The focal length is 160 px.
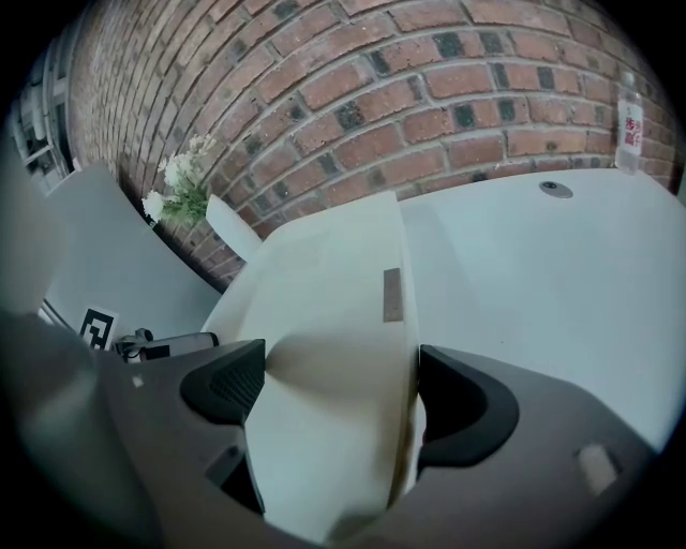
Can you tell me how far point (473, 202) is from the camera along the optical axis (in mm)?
199

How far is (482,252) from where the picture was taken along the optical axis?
15.1cm

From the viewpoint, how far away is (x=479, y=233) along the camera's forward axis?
16.6cm

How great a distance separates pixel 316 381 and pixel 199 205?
1.333 feet

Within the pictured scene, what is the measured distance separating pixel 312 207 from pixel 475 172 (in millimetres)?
330

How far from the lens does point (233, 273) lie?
0.626 meters

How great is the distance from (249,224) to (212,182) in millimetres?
150

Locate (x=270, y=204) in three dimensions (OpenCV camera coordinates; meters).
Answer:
(-0.170, -0.153, 0.351)

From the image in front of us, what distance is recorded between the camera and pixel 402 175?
0.258 meters

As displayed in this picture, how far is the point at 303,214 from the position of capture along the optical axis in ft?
1.180

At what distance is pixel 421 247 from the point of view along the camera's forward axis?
201 millimetres

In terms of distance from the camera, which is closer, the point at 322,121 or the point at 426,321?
the point at 426,321

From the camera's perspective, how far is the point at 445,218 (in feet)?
0.690

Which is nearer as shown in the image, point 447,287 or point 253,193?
point 447,287

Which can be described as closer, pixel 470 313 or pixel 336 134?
pixel 470 313

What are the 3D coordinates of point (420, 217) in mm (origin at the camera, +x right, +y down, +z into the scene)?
(123, -82, 235)

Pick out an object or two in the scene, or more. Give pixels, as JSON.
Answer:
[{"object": "small brown strip", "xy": [391, 295]}]

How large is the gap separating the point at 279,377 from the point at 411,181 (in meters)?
0.330
